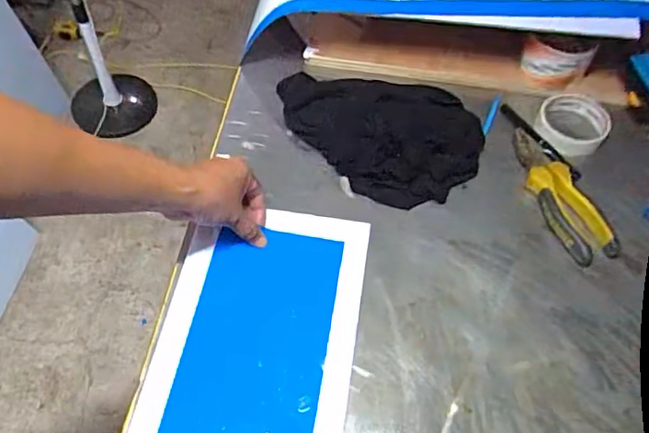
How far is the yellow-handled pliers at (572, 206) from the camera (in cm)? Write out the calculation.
Opposite edges: (516, 128), (609, 259)
Real span parallel to the image plane: about 19.1 cm
Apparent span = sqrt((609 - 516)^2 + (259 - 128)^2) = 161 px
Focal length: about 530 px
Depth = focal length * real span / apparent span = 530 * 19.1 / 161 = 62.9 cm
